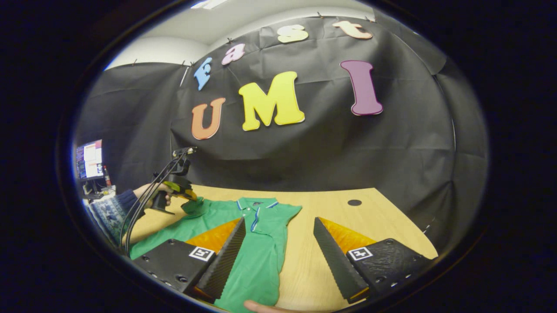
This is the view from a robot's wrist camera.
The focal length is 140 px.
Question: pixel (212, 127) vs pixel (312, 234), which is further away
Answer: It's pixel (212, 127).

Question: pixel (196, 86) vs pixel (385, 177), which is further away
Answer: It's pixel (196, 86).

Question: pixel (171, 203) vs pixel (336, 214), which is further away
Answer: It's pixel (171, 203).

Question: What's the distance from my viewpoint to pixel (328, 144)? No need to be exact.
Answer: That's 573 mm.

